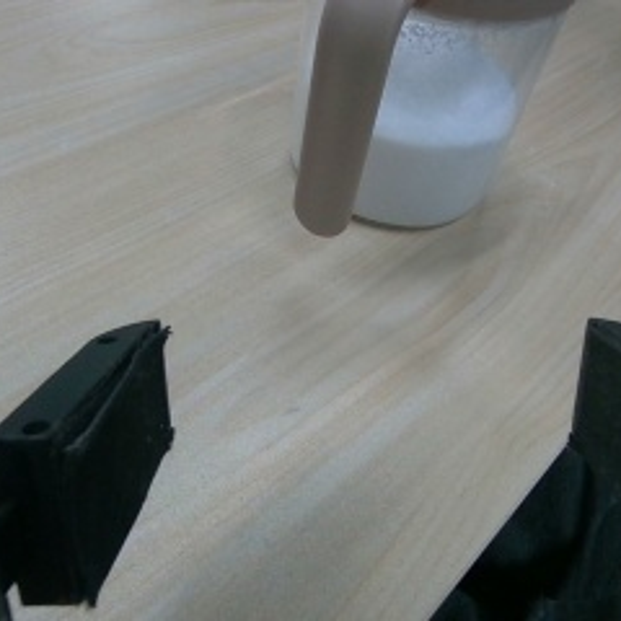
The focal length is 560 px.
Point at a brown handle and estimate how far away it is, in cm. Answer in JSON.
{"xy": [329, 187], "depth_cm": 15.5}
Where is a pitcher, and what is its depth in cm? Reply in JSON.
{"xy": [423, 68], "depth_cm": 15.9}
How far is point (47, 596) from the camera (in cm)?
6.9
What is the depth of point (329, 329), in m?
0.173
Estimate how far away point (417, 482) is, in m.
0.146
